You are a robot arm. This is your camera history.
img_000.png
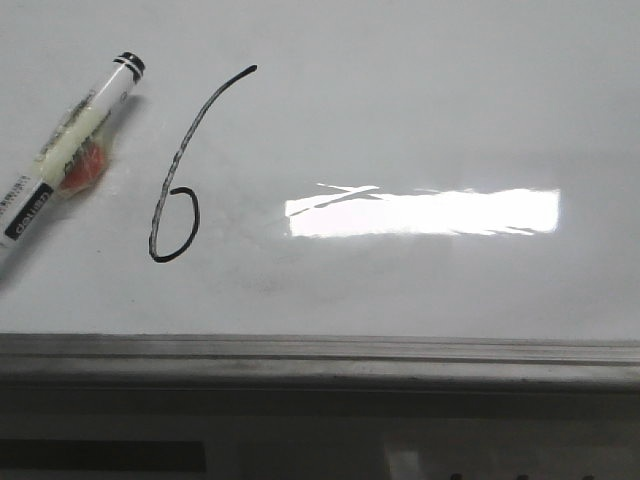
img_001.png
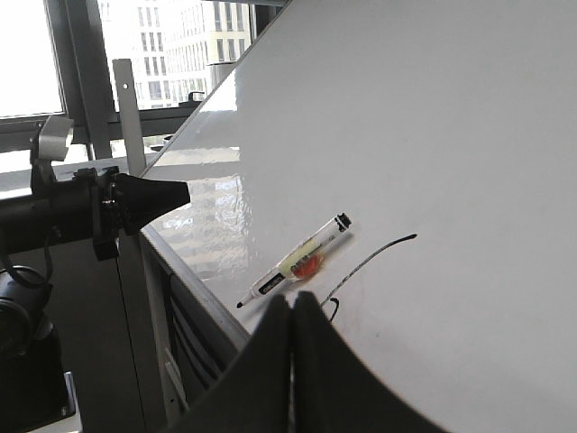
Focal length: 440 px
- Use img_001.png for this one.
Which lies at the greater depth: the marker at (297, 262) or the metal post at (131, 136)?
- The metal post.
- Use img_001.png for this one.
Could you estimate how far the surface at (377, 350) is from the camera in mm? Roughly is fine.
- 324 mm.
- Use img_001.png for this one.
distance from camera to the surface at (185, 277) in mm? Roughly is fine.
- 588 mm.
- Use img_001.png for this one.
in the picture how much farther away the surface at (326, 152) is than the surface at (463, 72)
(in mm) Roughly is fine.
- 90 mm.
